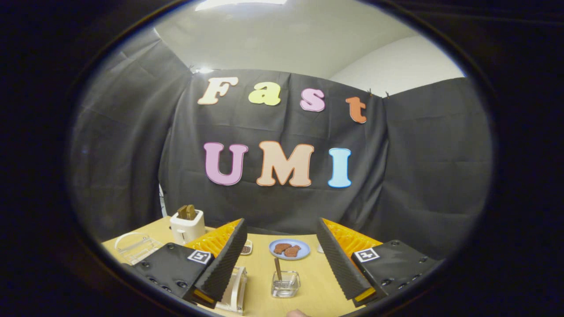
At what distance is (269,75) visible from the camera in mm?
962

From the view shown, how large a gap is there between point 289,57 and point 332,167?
7.069 ft

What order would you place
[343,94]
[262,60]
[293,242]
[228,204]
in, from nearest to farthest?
1. [293,242]
2. [228,204]
3. [343,94]
4. [262,60]

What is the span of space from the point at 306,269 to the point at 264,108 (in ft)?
3.613

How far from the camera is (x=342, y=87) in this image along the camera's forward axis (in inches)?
40.91

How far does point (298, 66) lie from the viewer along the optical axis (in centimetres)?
193.5

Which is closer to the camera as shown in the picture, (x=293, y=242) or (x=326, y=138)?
(x=293, y=242)

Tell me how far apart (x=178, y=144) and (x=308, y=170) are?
0.957m

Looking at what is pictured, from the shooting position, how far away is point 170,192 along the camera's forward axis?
0.807 m

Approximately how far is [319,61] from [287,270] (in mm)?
2912

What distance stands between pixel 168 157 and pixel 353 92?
5.437 ft

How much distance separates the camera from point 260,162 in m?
0.900

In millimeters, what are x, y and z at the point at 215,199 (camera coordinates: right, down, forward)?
(-449, 267, 848)

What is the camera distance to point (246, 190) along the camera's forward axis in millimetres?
878

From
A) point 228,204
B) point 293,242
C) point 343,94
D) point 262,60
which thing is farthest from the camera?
point 262,60

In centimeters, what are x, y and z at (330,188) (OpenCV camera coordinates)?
(31.5, 18.7, 93.1)

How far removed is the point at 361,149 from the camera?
0.987 m

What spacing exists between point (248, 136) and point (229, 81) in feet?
1.975

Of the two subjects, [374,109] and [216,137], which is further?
[374,109]

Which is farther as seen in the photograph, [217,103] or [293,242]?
[217,103]

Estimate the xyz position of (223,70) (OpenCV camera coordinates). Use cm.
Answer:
(-53.5, -95.4, 92.6)

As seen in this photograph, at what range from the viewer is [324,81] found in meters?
1.025

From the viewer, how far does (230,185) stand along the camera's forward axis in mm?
870
